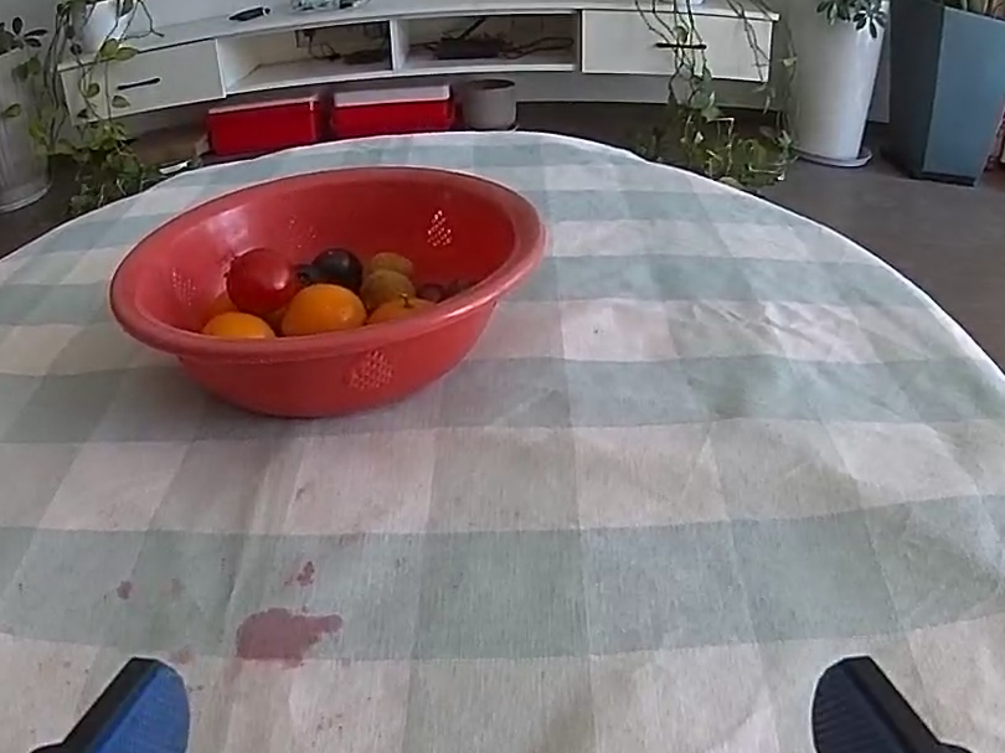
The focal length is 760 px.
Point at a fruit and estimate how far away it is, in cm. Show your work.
Location: (319, 310)
Opposite edges: (285, 312), (362, 303)
Apparent span = √((362 - 285)² + (312 - 303)²) = 78 px
Actual span ≈ 3.5 cm
Depth = focal length · actual span / apparent span = 760 · 3.5 / 78 = 34.1 cm
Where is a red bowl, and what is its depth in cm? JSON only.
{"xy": [464, 226], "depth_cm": 37.4}
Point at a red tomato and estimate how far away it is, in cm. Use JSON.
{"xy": [263, 282], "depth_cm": 31.4}
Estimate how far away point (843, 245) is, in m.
0.441
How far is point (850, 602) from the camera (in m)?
0.227
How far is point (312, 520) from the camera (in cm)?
26.7
